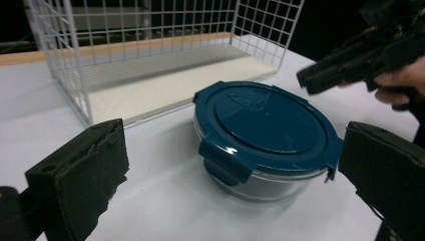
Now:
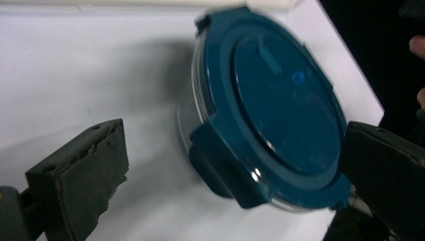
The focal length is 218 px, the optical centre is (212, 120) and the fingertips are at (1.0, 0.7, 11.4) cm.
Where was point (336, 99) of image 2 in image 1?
[313, 107]
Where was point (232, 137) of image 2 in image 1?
[220, 141]
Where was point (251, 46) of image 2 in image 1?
[227, 98]
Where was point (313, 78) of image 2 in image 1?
[283, 100]
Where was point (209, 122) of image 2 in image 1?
[204, 138]
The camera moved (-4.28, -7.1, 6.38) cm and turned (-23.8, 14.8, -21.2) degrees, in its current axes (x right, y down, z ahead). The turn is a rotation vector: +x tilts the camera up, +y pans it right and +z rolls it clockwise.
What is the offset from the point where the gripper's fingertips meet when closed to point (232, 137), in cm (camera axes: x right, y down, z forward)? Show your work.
Same point in image 1: (220, 141)
Lens distortion: small
Without the rotation = (220, 141) rotated by (23.8, -14.8, 21.2) degrees = (171, 39)
Parallax in y = 39 - 137 = -98 px
Pixels from centre = 39 - 120 = -81 px
Depth = (focal length * move down - pixels from centre * move ahead) / parallax = (218 * (-7.1) - (-81) * 6.38) / (-98) = (-1547.8 - (-516.78)) / (-98) = -1031.02 / (-98) = 10.5 cm
Right of the camera = (x - centre x) * depth / focal length = (232 - 212) * 10.5 / 218 = 1.0 cm
Down from the camera = (y - centre y) * depth / focal length = (137 - 120) * 10.5 / 218 = 0.8 cm
Offset = (right, down, depth) - fingertips = (1.0, 0.8, 10.5) - (1.0, 0.7, 11.4) = (0.0, 0.1, -0.9) cm
Is that point where the fingertips would close? yes
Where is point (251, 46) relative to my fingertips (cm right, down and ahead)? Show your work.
Same point in image 1: (227, 98)
Lens distortion: small
Without the rotation = (227, 98) rotated by (23.8, -14.8, 21.2) degrees = (196, -6)
Parallax in x = 196 - 251 = -55 px
Pixels from centre = 196 - 212 = -16 px
Depth = (focal length * move right - pixels from centre * move ahead) / parallax = (218 * (-4.28) - (-16) * 6.38) / (-55) = (-933.04 - (-102.08)) / (-55) = -830.96 / (-55) = 15.1 cm
Right of the camera = (x - centre x) * depth / focal length = (251 - 212) * 15.1 / 218 = 2.7 cm
Down from the camera = (y - centre y) * depth / focal length = (46 - 120) * 15.1 / 218 = -5.1 cm
Offset = (right, down, depth) - fingertips = (2.7, -5.1, 15.1) - (1.0, 0.7, 11.4) = (1.7, -5.8, 3.7) cm
Is that point where the fingertips would close? no
